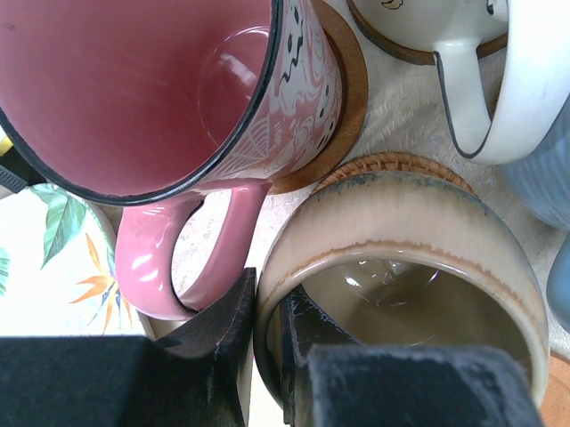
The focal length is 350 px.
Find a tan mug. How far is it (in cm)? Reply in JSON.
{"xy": [430, 249], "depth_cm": 9.0}
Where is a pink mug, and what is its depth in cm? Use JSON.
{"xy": [192, 124], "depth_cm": 17.9}
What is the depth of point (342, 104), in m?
0.178
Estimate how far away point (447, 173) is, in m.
0.178
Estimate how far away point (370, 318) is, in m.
0.168
